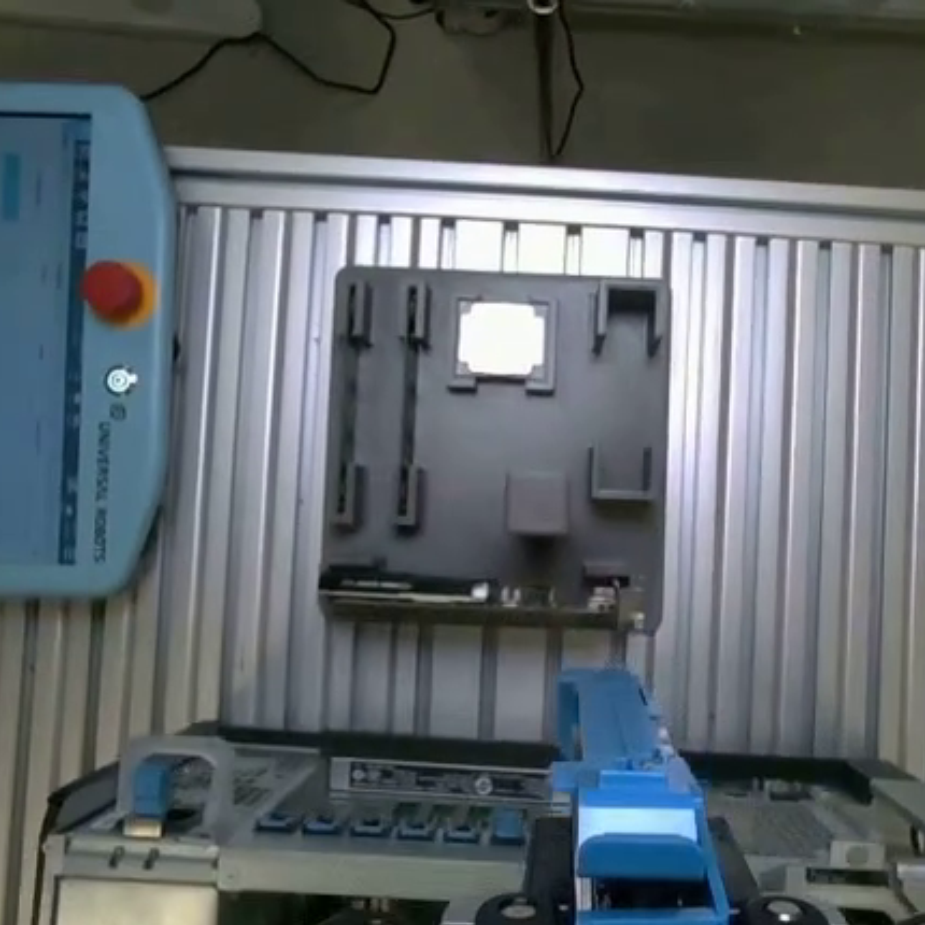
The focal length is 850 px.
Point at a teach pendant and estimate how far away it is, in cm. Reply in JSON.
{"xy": [11, 347], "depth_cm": 48.3}
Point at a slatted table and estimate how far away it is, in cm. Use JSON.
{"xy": [915, 476], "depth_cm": 52.8}
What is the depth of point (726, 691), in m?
0.520
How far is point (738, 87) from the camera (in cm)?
136.9
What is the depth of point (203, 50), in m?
1.353
